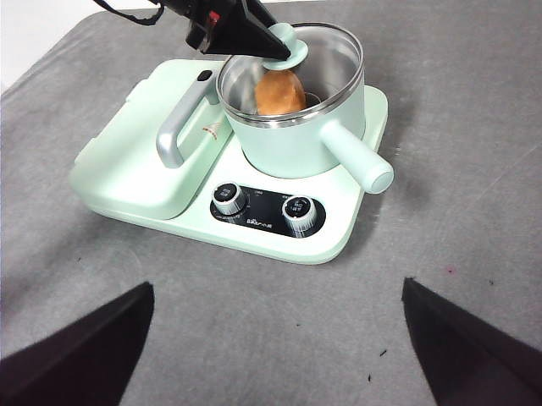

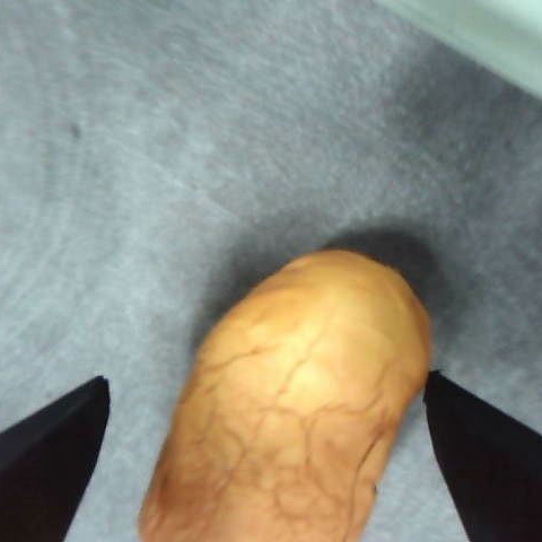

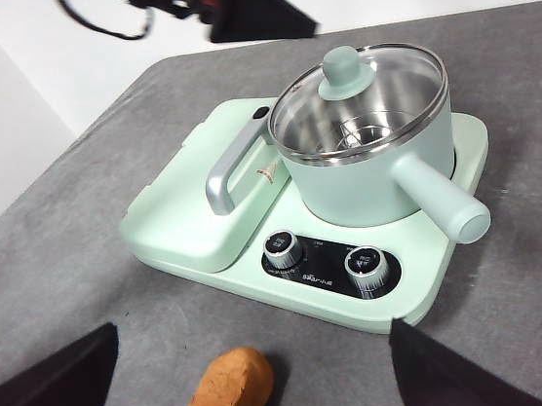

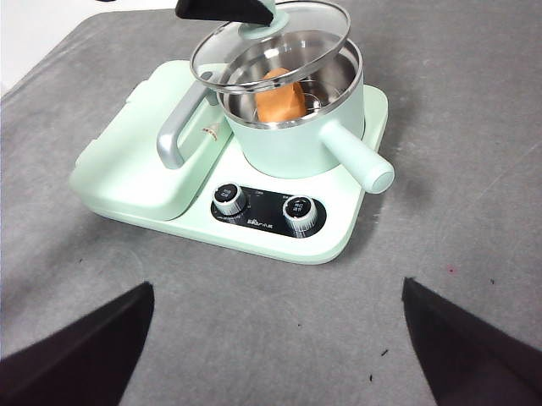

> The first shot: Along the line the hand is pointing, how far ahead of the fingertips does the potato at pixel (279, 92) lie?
309 mm more.
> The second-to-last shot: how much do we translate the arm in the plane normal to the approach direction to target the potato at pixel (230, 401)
You'd go 19 mm to the left and 189 mm down.
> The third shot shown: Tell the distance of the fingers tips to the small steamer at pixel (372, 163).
roughly 261 mm
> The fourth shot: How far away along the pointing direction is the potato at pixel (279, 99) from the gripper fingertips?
The potato at pixel (279, 99): 304 mm.
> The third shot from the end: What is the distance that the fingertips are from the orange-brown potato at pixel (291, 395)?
Around 21 mm, I'd say.
